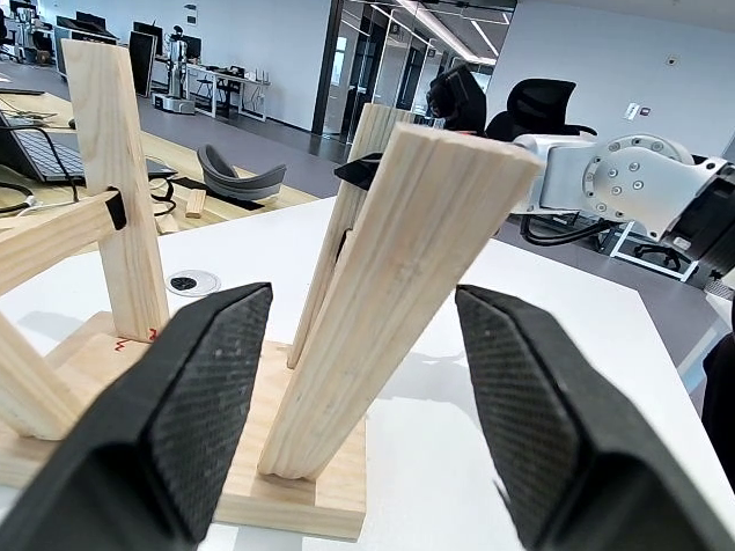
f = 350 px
point (690, 158) camera depth ... 24.3 centimetres
point (221, 364) range from camera ... 6.9 centimetres
point (239, 205) to point (690, 158) dist ... 64.1 centimetres
sensor-to-point (370, 474) distance ... 24.6 centimetres
point (221, 364) distance from point (263, 490) ... 16.0 centimetres
closer to viewer point (239, 205) vs point (263, 490) ... point (263, 490)
